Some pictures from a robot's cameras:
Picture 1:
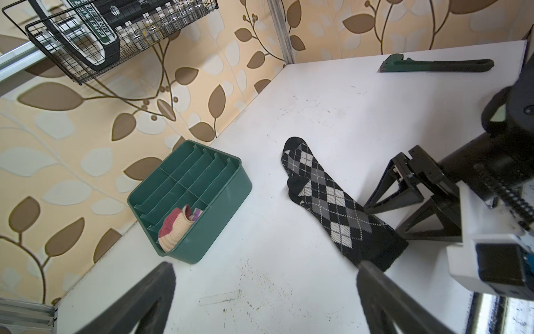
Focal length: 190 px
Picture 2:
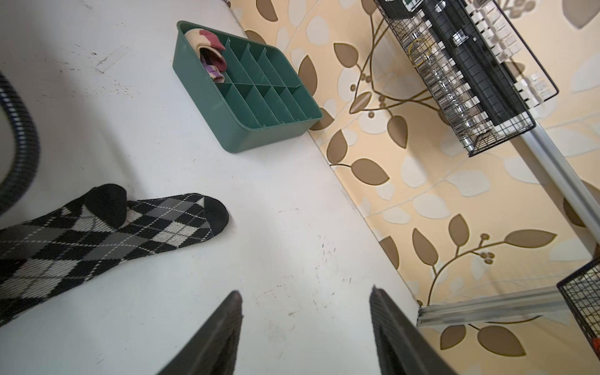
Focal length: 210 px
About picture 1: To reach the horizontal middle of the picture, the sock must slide left.
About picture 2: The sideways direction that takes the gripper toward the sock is left.
